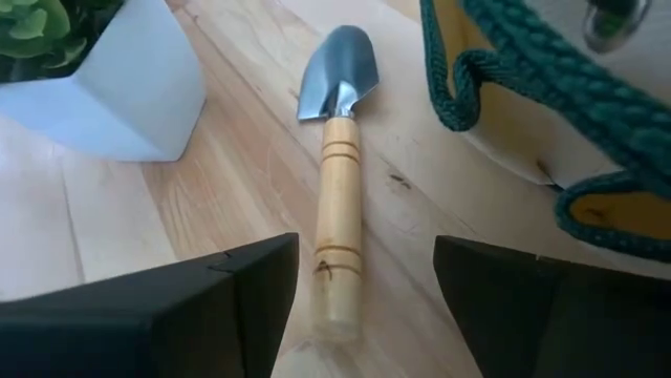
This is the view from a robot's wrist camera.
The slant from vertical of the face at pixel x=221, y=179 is 90°.
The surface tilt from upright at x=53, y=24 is 28°.
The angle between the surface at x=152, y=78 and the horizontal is 80°.
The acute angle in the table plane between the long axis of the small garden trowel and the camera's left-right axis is 85°.
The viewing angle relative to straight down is 32°.
